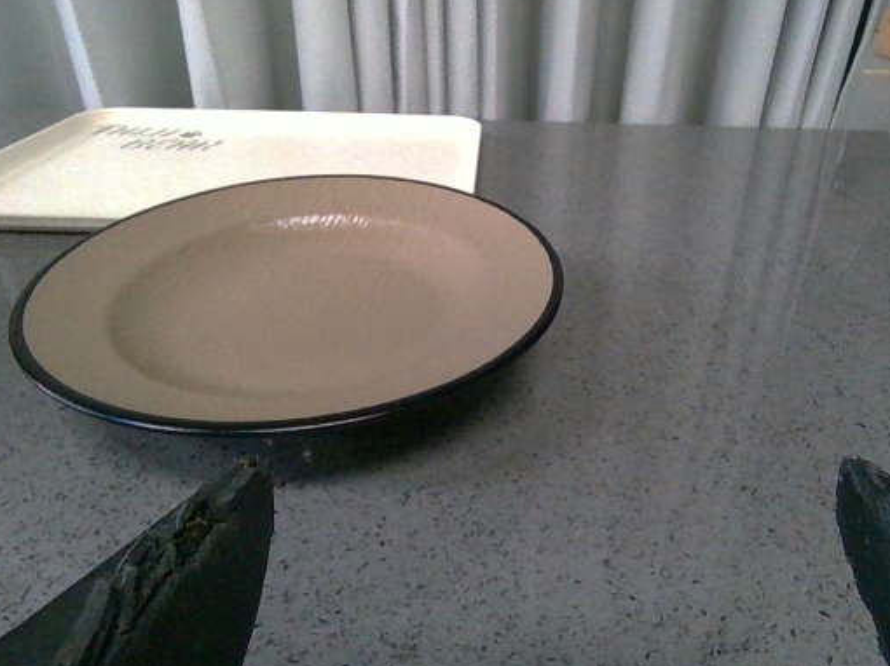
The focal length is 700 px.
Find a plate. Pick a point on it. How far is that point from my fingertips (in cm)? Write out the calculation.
Where the fingertips would meet: at (538, 478), depth ≈ 10.0 cm
Plate: at (295, 304), depth ≈ 33.5 cm
Forward = object depth − fingertip depth = 33.5 − 10.0 = 23.5 cm
Right of the fingertips ≈ -9.8 cm
Down from the fingertips ≈ -3.1 cm
Straight-line distance = √(forward² + right² + down²) = √(23.5² + (-9.8)² + (-3.1)²) = 25.6 cm
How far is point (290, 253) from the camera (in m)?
0.367
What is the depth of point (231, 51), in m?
0.687
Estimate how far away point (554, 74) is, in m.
0.715
